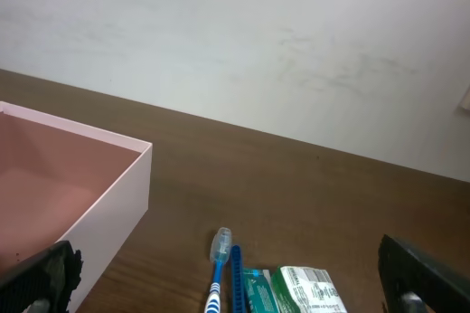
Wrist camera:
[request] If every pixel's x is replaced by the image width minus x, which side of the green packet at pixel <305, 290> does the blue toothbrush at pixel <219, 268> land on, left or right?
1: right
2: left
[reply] 1
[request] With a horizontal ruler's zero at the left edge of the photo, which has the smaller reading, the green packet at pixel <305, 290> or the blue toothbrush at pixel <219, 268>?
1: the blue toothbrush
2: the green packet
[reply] 1
